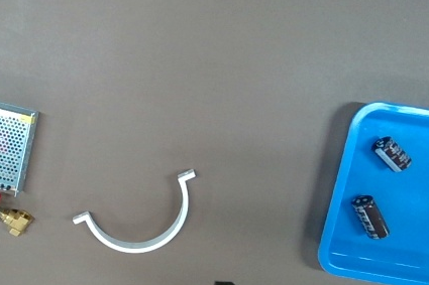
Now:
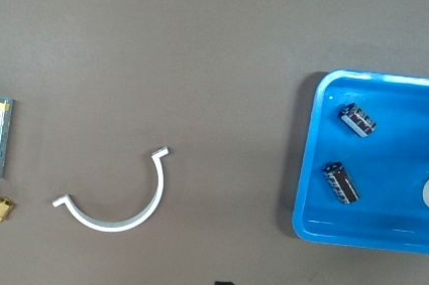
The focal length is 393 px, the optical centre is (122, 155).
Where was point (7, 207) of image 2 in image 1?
[26, 221]
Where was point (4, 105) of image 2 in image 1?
[30, 117]
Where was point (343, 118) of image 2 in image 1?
[377, 151]
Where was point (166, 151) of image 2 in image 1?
[192, 174]
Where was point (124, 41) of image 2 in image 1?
[157, 60]
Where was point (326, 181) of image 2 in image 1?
[355, 215]
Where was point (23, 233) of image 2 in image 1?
[40, 248]
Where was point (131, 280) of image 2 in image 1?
out of view
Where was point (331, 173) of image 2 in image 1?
[361, 207]
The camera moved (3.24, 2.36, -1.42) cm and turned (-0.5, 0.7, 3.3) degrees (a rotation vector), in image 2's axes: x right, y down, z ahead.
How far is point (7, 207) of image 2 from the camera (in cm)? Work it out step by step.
Match in image 1: (26, 221)
Lens distortion: small
Corrected for the turn = (26, 221) rotated by (0.5, -0.7, -3.3) degrees = (25, 223)
Shift in x = 25 - 7 = 18 px
Pixels from centre = 25 - 122 = -97 px
Depth = (focal length * move right - pixels from centre * move ahead) / shift = (393 * 3.24 - (-97) * (-1.42)) / 18 = (1273.32 - 137.74) / 18 = 1135.58 / 18 = 63.1 cm
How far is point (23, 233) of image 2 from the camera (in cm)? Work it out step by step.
Match in image 1: (40, 248)
Lens distortion: small
Corrected for the turn = (40, 248) rotated by (0.5, -0.7, -3.3) degrees = (41, 249)
Shift in x = 41 - 23 = 18 px
Pixels from centre = 41 - 122 = -81 px
Depth = (focal length * move right - pixels from centre * move ahead) / shift = (393 * 3.24 - (-81) * (-1.42)) / 18 = (1273.32 - 115.02) / 18 = 1158.3 / 18 = 64.3 cm
